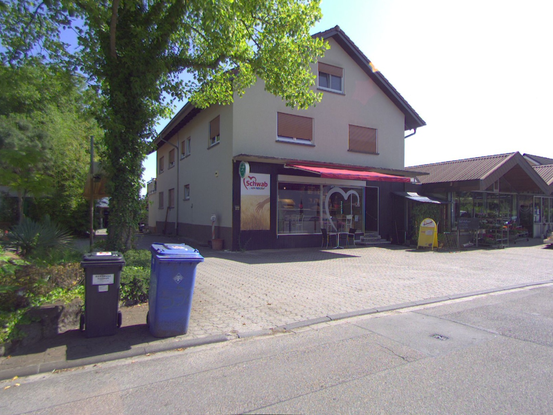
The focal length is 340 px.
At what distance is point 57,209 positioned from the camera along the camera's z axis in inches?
667

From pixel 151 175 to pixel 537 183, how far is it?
27.3 metres

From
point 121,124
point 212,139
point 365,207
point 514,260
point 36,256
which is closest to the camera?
point 36,256

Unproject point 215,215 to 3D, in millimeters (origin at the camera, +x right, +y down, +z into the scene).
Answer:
(-2761, 351, 15122)

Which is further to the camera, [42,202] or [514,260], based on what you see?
[42,202]

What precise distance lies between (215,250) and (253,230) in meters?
1.89

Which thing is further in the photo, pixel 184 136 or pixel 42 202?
pixel 184 136

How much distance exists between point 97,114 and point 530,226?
24.7 metres

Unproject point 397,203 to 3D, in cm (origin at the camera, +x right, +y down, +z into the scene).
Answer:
(642, -22, 1834)

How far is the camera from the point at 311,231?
1564 cm

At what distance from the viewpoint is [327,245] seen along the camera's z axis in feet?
49.7

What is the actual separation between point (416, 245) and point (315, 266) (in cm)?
810

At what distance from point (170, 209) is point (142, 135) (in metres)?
16.1

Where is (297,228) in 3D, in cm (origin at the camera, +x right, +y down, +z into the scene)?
(110, 106, 1832)

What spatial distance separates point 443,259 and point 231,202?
8.02 metres

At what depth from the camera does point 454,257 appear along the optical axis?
12.6 m

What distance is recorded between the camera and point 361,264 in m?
10.6

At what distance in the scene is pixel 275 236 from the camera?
14.6m

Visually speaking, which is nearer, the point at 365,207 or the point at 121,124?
the point at 121,124

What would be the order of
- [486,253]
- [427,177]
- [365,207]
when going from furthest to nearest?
[427,177], [365,207], [486,253]

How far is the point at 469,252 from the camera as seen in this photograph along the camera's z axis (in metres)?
14.1

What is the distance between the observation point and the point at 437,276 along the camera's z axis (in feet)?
28.8

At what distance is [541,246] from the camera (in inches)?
640
